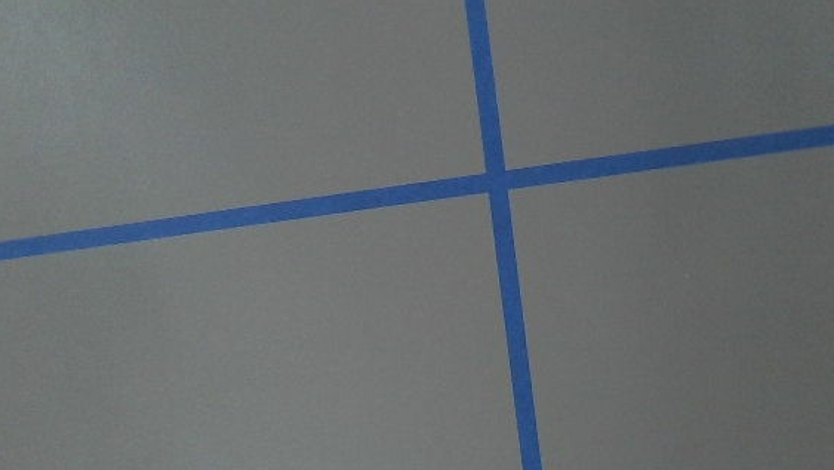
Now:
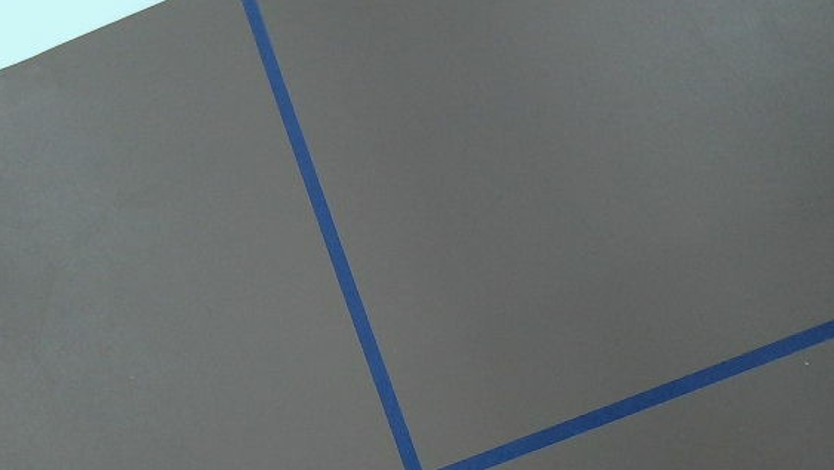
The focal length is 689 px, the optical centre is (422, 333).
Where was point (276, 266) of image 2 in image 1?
out of view
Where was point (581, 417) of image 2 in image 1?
[703, 145]
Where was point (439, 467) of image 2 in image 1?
[525, 166]
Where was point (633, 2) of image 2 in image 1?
out of view
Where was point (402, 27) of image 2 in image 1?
out of view
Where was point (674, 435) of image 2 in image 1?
[802, 189]
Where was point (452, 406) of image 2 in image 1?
[557, 99]
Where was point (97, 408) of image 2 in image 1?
[130, 6]
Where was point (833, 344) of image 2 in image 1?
out of view
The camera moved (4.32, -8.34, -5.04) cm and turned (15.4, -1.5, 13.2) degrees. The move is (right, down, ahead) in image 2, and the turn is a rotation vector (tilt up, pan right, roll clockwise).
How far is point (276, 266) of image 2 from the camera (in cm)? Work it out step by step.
Match in image 1: out of view, so can't triangulate
Depth ~ 46.4 cm
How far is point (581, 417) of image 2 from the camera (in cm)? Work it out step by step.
Match in image 1: (703, 145)
Lens distortion: small
With the camera's turn undone = (703, 145) rotated by (-15.4, 1.5, -13.2) degrees = (682, 274)
Disparity in y = 274 - 417 = -143 px
Pixels from centre = 274 - 333 = -59 px
Depth = (focal length * move down - pixels from centre * move ahead) / disparity = (689 * (-8.34) - (-59) * (-5.04)) / (-143) = (-5746.26 - 297.36) / (-143) = -6043.62 / (-143) = 42.3 cm
